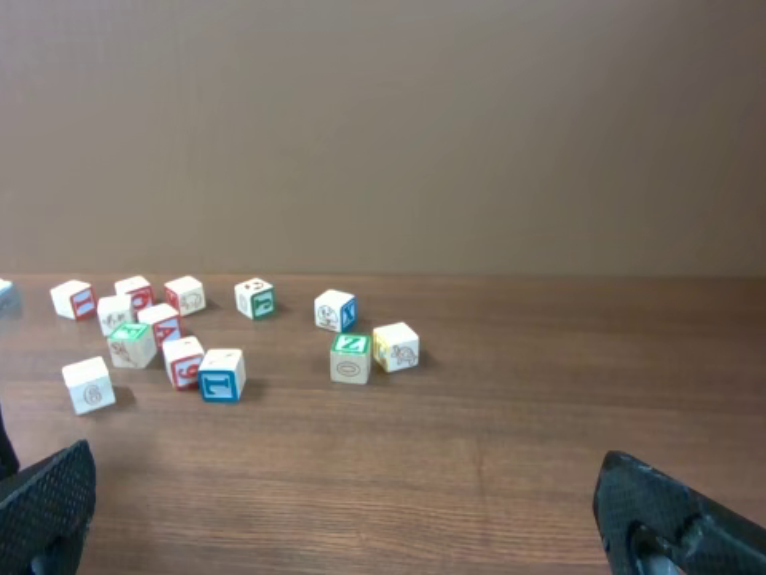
Compared with the fingertips, the blue-edged cube located at (221, 369) sits off to the side by 4.0 inches to the left.
The pale cube located at (86, 376) lies roughly 14.5 inches from the fingertips.
The axial distance from the jaws to the blue-edged cube located at (221, 369) is 10.7 inches.
